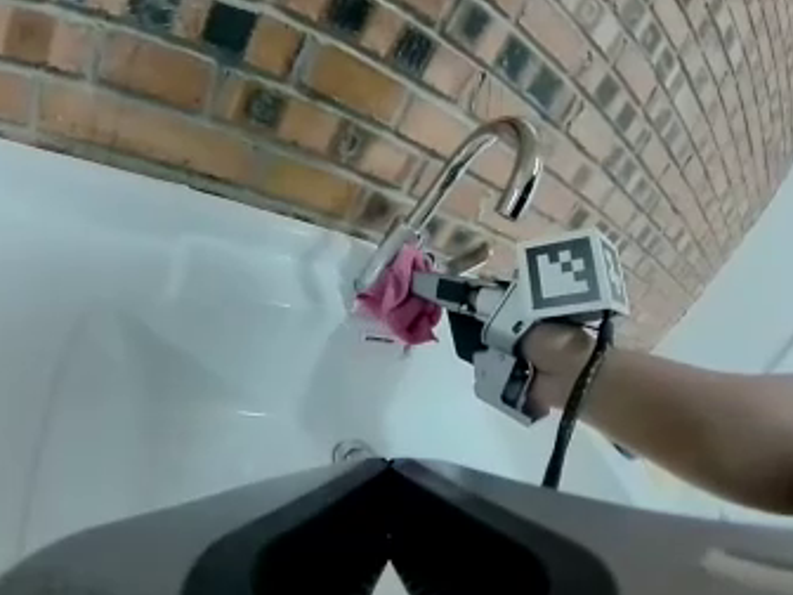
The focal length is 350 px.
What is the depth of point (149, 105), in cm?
29.8
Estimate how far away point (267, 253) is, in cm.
40.1
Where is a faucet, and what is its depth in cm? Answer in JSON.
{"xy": [515, 133], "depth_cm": 27.6}
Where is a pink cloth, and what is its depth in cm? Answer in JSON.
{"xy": [409, 317], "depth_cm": 36.4}
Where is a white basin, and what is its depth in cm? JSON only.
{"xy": [53, 345], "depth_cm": 22.1}
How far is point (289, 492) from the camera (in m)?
0.076
